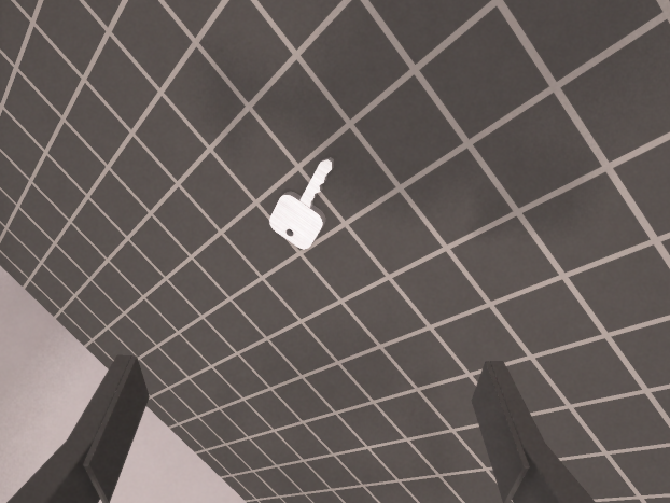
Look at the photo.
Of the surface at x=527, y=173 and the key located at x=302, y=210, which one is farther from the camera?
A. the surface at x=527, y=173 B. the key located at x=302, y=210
B

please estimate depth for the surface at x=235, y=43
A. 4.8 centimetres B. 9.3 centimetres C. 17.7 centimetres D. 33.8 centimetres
C

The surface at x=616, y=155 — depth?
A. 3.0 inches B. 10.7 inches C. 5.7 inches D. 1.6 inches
C

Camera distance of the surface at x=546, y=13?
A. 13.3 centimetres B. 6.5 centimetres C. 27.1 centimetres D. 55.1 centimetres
A

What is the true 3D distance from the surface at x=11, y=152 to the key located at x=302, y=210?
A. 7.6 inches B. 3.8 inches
A

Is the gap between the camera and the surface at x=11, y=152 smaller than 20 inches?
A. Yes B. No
A

